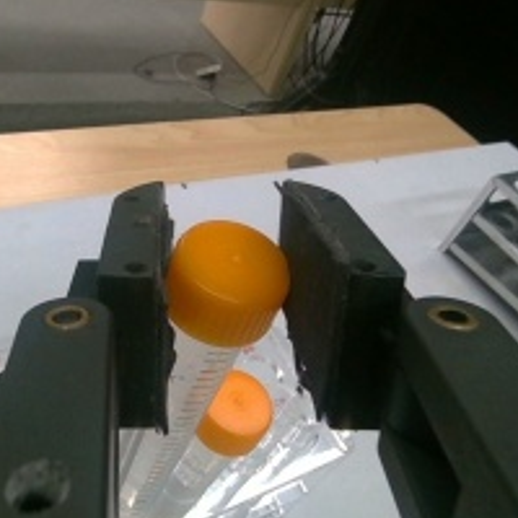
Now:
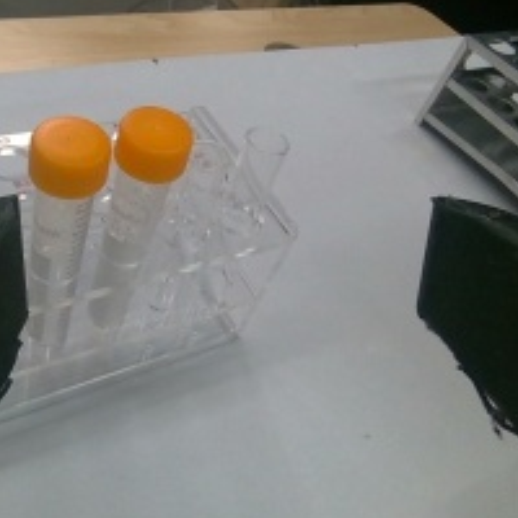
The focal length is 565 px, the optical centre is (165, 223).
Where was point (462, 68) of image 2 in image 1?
[487, 203]
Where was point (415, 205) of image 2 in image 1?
hidden
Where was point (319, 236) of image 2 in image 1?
hidden
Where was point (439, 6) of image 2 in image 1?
[441, 82]
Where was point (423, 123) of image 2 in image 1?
[447, 251]
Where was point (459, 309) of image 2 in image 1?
on the gripper
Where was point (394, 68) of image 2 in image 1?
[415, 186]
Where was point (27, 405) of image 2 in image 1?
out of view
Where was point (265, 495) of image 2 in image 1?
out of view
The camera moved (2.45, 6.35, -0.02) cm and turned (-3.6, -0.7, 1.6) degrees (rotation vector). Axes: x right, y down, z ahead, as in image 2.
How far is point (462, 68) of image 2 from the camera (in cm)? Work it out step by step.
In image 1: (487, 203)
Lens distortion: small
With the camera's turn undone = (487, 203) rotated by (3.6, 0.7, -1.6) degrees = (497, 158)
Shift in y = 158 - 68 = 90 px
Pixels from centre = 158 - 223 = -65 px
Depth = (focal length * move down - pixels from centre * move ahead) / shift = (565 * 6.35 - (-65) * (-0.02)) / 90 = (3587.75 - 1.3) / 90 = 3586.45 / 90 = 39.8 cm
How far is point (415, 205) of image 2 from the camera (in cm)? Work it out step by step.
In image 1: hidden, so can't triangulate
Estimated depth ~ 35.5 cm
